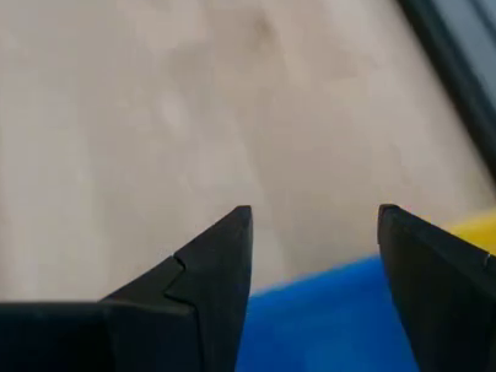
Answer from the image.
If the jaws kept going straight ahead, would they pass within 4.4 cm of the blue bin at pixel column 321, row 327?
no
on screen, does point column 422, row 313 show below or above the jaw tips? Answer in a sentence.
In the image, point column 422, row 313 is below the jaw tips.
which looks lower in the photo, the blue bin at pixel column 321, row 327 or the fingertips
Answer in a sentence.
The blue bin at pixel column 321, row 327 is lower in the photo.
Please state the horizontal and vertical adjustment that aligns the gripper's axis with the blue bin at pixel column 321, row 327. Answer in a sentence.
It's 1.4 cm right and 10.8 cm down in the gripper's frame.
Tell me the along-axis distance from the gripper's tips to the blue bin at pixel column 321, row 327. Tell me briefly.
7.2 cm or so.
